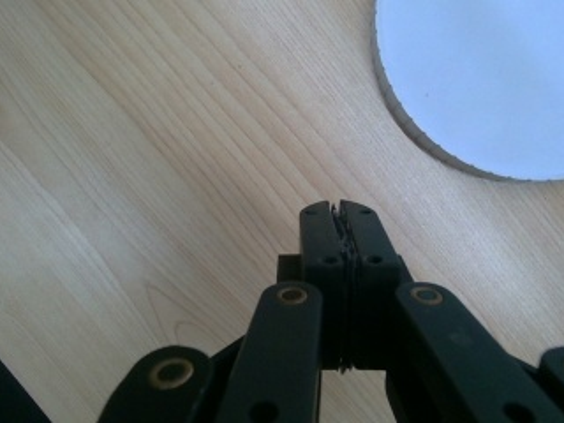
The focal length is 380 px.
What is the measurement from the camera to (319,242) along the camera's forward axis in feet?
0.296

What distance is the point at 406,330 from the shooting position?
6.5cm

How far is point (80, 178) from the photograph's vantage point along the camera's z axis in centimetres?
23.1

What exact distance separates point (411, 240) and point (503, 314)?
0.065 m

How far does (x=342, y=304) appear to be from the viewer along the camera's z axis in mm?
81

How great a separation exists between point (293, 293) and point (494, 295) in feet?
0.583

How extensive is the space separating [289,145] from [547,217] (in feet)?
0.485

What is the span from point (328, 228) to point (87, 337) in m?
0.197

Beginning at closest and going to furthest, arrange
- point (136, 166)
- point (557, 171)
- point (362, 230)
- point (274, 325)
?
1. point (274, 325)
2. point (362, 230)
3. point (557, 171)
4. point (136, 166)

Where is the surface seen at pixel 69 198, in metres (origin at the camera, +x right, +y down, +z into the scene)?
(-0.125, -0.008, 0.232)

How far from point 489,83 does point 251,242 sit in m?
0.153

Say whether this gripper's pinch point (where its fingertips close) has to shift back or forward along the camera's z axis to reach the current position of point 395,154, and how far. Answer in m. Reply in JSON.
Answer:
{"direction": "forward", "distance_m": 0.099}

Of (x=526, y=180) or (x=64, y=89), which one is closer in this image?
(x=526, y=180)

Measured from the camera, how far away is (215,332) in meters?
0.224

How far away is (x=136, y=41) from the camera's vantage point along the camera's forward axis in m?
0.225

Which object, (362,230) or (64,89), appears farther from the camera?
(64,89)

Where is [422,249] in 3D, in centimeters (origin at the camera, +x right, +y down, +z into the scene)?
(7.8, 2.1, 21.0)

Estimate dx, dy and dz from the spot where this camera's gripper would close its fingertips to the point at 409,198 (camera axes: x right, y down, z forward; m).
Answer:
(0.056, -0.014, 0.098)

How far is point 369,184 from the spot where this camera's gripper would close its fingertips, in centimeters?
10.8

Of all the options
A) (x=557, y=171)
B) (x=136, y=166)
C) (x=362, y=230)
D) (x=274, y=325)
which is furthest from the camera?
(x=136, y=166)

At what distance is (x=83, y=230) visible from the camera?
0.231m

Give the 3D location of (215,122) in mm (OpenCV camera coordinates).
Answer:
(-37, -51, 221)

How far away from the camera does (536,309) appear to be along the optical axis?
0.204 m

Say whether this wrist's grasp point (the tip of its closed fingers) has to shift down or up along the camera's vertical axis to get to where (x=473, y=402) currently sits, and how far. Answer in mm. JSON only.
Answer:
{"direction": "down", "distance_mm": 17}

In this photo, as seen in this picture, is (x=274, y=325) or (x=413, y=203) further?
(x=413, y=203)

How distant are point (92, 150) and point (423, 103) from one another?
0.189 meters

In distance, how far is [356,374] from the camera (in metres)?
0.216
